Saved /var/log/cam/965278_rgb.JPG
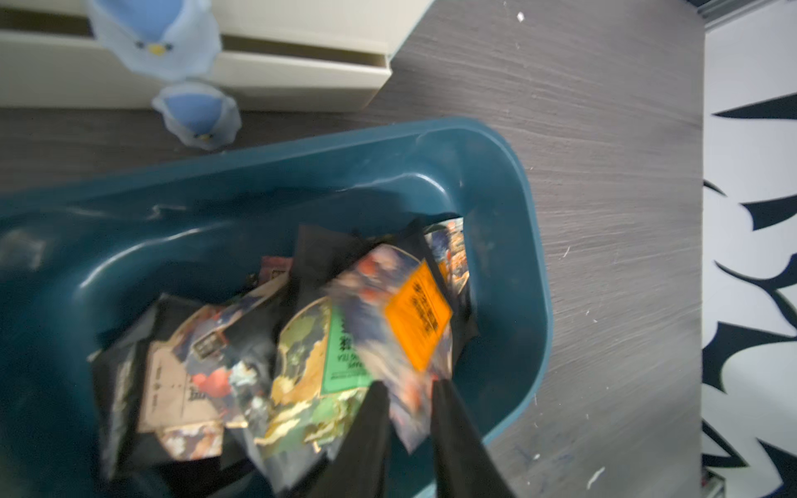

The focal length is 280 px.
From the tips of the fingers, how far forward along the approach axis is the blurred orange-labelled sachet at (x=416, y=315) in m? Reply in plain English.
The blurred orange-labelled sachet at (x=416, y=315) lies ahead of the gripper tips, along the gripper axis, by 0.046 m.
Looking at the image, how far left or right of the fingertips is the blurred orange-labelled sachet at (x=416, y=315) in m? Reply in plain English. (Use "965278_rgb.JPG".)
Measured sideways from the fingers, the position of the blurred orange-labelled sachet at (x=416, y=315) is 0.006 m right.
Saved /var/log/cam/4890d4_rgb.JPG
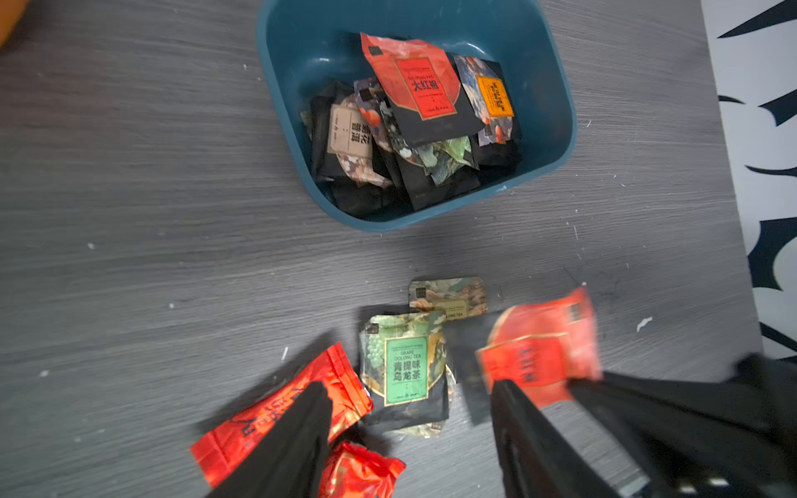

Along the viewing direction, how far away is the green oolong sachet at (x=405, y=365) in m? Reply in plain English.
The green oolong sachet at (x=405, y=365) lies at roughly 0.231 m from the camera.
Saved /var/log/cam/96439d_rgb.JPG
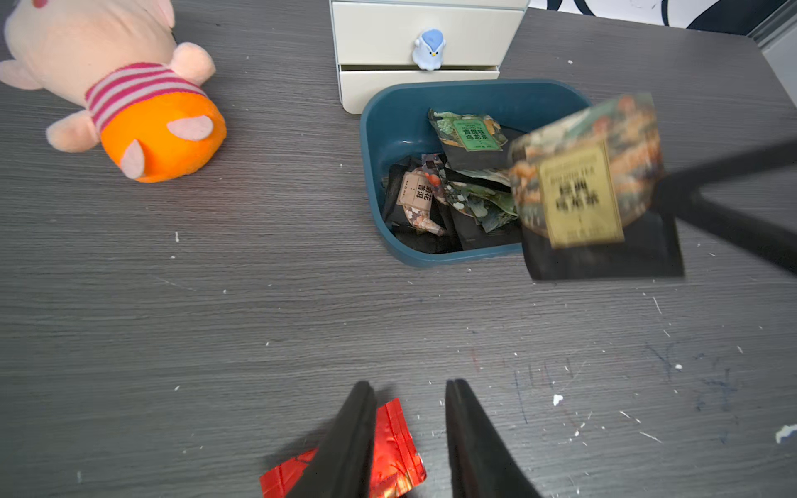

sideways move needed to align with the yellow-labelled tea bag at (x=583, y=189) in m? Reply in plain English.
The horizontal offset in the image from the tool tip to the yellow-labelled tea bag at (x=583, y=189) is 0.096 m right.
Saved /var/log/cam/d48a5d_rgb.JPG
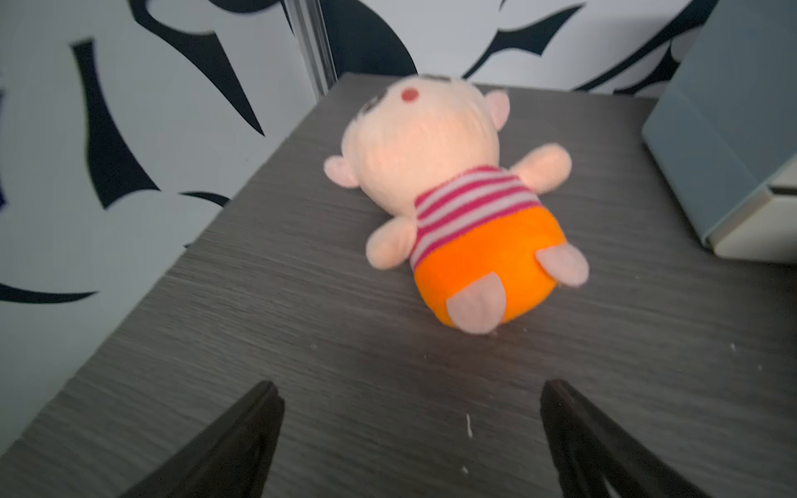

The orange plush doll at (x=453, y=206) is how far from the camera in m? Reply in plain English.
Along the camera's viewing axis, the orange plush doll at (x=453, y=206) is 0.159 m out.
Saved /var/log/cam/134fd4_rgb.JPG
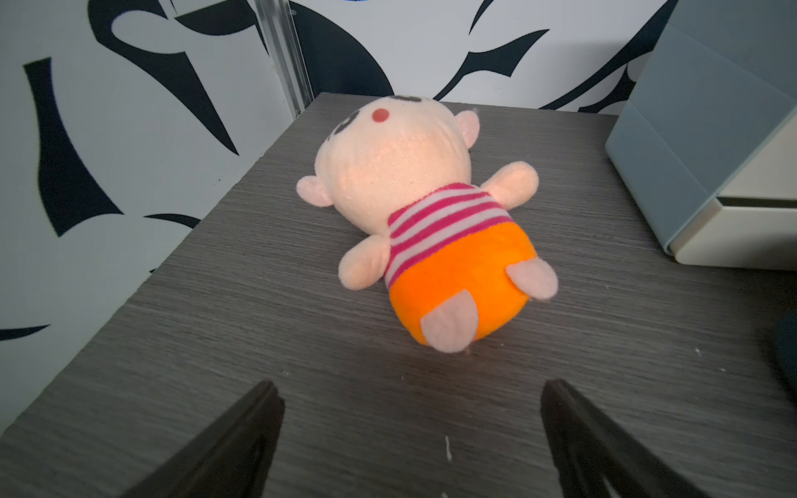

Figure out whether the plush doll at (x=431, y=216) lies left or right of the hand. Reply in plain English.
Horizontally, the plush doll at (x=431, y=216) is offset from the gripper to the right.
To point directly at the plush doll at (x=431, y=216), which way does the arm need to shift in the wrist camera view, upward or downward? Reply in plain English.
Pointing the TCP at the plush doll at (x=431, y=216) means moving it in the image up.
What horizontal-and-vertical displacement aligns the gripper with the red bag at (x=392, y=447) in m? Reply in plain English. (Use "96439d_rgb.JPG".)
For the TCP to aim directly at the red bag at (x=392, y=447), the required in-plane correction is 0.008 m left and 0.129 m down.
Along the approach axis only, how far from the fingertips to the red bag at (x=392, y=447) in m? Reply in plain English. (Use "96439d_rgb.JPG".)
The forward distance from the fingertips along the gripper's axis to the red bag at (x=392, y=447) is 0.055 m.
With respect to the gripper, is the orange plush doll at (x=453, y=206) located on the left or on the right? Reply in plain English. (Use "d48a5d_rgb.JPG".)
Relative to the end effector, the orange plush doll at (x=453, y=206) falls on the right.
